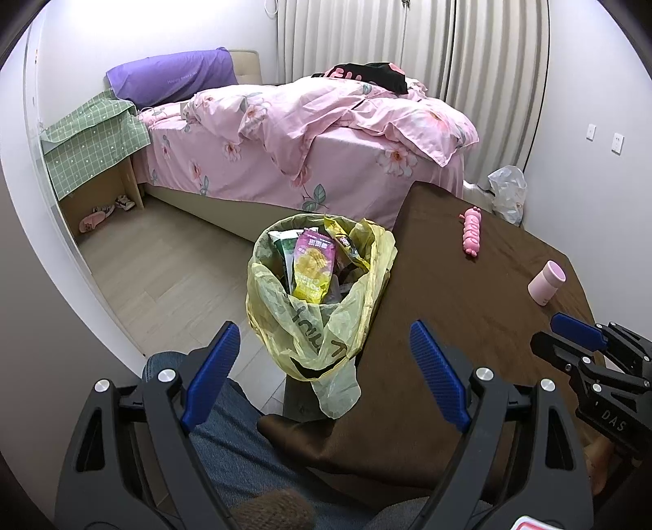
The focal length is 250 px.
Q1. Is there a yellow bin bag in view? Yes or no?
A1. Yes

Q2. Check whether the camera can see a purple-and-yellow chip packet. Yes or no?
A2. Yes

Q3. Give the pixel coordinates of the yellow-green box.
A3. I can't answer that: there isn't a yellow-green box in the photo.

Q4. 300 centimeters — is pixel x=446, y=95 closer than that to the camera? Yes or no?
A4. Yes

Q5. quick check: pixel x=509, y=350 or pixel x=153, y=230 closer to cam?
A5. That would be pixel x=509, y=350.

